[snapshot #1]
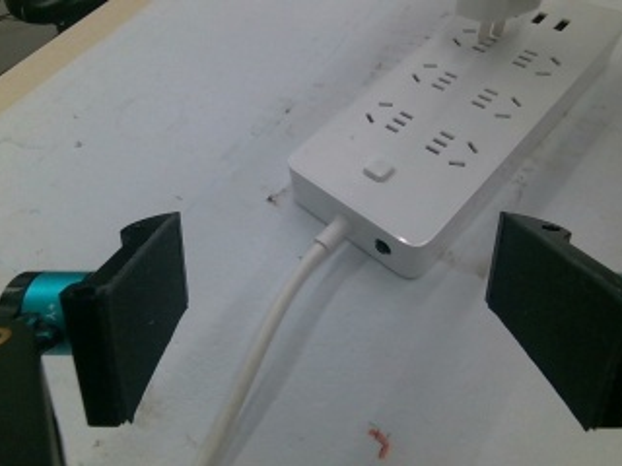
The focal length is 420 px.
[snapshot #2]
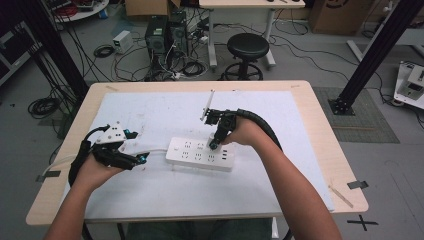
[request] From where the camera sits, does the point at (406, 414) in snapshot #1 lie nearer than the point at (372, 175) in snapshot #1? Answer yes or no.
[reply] yes
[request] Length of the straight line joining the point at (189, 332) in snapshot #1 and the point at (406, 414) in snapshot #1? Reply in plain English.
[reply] About 10.6 centimeters apart.
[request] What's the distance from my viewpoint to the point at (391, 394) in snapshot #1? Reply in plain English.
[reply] I'd say 17.9 centimeters.
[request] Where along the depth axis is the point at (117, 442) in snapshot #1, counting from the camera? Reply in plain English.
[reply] Depth: 17.9 centimeters.
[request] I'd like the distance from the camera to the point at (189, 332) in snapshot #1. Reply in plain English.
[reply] Around 20.4 centimeters.
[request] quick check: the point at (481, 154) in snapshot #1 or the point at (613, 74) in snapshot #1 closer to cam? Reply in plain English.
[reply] Should be the point at (481, 154) in snapshot #1.
